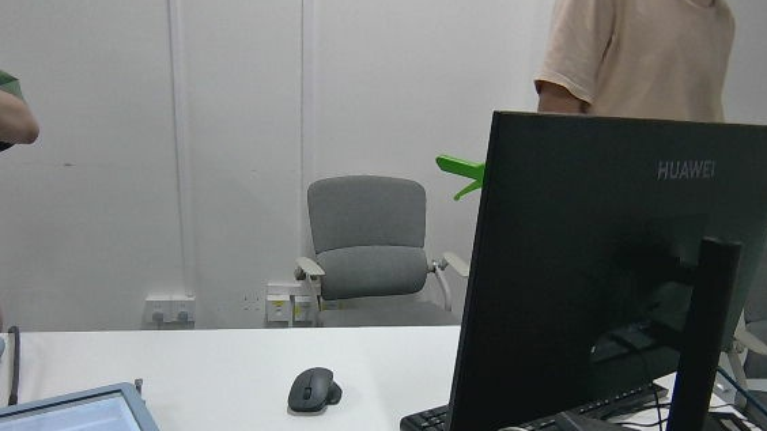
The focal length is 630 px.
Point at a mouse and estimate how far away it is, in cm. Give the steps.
Location: (316, 389)
Opposite edges: (291, 389), (340, 389)
Size in pixels = 340 − 291 = 49 px
Real size ≈ 7.4 cm
Distance from the camera = focal length × real size ÷ size in pixels = 630 × 7.4 ÷ 49 = 95.1 cm
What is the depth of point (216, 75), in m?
2.15
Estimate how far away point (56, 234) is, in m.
2.21
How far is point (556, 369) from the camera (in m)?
0.67
